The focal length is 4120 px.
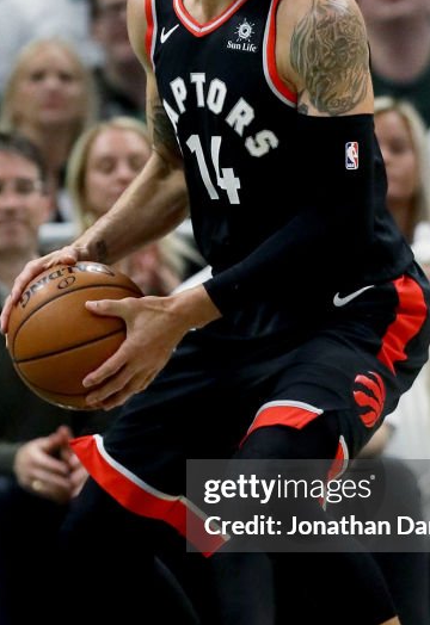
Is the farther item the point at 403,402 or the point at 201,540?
the point at 403,402

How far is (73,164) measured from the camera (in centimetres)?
1500

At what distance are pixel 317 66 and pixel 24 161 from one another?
209 inches

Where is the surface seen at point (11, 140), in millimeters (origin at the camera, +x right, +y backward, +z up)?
(-713, -14437, 605)

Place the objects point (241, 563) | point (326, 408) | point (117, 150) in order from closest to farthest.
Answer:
point (326, 408), point (241, 563), point (117, 150)

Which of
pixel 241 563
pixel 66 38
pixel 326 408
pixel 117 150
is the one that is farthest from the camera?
pixel 66 38

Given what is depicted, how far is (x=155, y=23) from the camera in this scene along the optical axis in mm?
9914

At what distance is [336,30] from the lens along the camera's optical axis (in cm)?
900

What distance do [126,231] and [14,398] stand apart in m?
3.61

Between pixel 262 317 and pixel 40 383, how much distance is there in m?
0.56

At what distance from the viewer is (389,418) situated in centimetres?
1407

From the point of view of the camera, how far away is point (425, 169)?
1491 centimetres

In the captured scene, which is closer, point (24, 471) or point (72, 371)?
point (72, 371)

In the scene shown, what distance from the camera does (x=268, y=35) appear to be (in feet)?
30.4

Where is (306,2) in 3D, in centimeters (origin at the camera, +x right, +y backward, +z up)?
(20, -913, 69)

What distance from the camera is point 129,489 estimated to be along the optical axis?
9.40 metres

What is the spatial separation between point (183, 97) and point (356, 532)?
4.76ft

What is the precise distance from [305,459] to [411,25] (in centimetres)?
965

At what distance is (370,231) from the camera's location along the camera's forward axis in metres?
9.22

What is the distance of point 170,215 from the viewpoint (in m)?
10.3

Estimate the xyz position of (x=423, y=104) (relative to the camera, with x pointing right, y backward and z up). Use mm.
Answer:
(944, -18645, 944)

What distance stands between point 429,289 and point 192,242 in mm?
5534

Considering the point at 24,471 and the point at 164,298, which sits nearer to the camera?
the point at 164,298
